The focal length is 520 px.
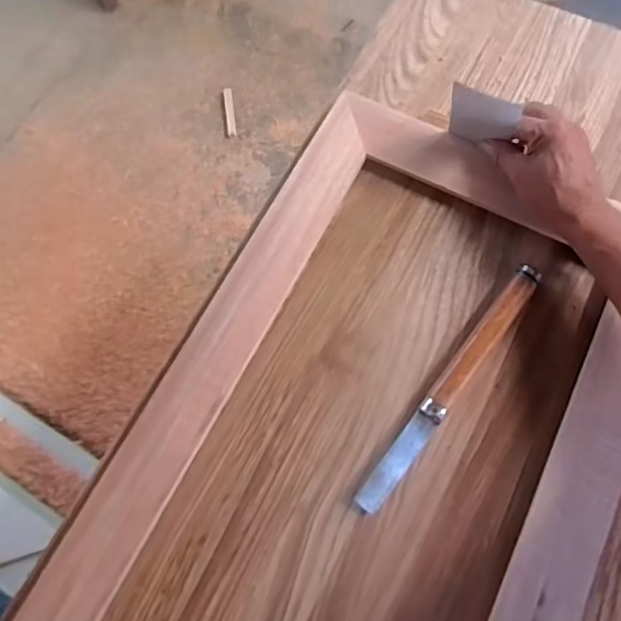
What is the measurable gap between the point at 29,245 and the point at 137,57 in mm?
673

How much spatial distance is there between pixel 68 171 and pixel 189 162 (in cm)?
36.5

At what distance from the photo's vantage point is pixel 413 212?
52.9 centimetres

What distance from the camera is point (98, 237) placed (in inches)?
62.00

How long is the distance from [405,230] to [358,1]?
1.373m

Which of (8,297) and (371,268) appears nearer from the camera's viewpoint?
(371,268)

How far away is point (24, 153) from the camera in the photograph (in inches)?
67.33

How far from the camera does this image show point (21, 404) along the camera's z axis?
1.484m

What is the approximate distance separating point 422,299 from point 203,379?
8.53 inches

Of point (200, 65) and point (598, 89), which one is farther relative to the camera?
point (200, 65)

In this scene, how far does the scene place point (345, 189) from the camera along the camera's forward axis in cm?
52.7

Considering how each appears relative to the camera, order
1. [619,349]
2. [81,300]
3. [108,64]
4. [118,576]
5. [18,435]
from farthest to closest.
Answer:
[108,64] > [81,300] > [18,435] > [118,576] > [619,349]

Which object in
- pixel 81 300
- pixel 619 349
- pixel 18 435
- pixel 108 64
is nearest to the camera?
pixel 619 349

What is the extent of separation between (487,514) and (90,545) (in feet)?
1.086

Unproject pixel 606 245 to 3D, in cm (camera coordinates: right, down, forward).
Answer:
(24.2, -5.2, 39.2)

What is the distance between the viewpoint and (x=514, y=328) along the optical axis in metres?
0.479

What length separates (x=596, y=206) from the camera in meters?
0.408

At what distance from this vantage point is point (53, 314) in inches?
62.01

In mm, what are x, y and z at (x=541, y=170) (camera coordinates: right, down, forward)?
(204, -123, 422)

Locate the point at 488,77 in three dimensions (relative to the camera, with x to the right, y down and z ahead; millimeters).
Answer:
(201, -264, 536)

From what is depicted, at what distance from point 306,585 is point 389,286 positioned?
0.859 ft

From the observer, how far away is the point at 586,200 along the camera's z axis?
0.409 meters
